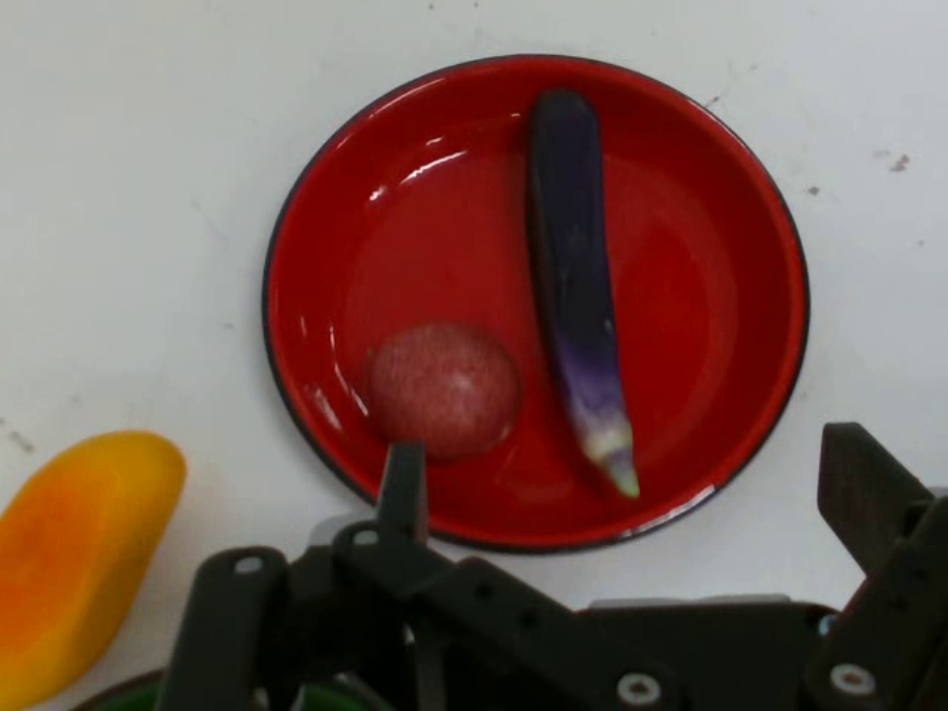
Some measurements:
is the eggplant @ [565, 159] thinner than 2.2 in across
yes
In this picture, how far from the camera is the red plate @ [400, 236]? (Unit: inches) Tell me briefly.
Looking through the camera, the red plate @ [400, 236] is about 17.6 in away.
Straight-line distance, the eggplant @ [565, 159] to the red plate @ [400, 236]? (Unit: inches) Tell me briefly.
The estimated distance from the red plate @ [400, 236] to the eggplant @ [565, 159] is 3.6 in.
